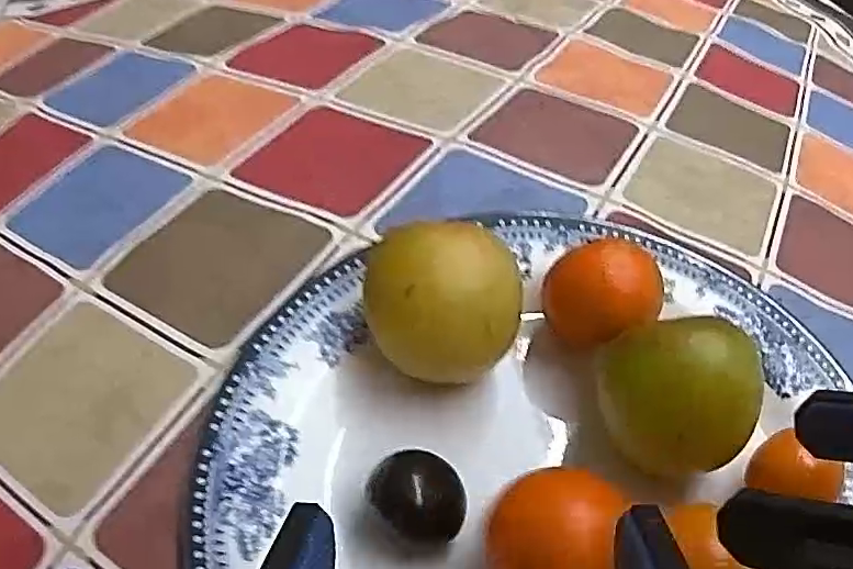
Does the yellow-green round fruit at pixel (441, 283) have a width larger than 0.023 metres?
Yes.
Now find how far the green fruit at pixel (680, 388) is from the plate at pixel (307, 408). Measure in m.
I get 0.106 metres.
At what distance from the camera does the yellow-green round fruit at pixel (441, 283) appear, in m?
Close to 0.181 metres.
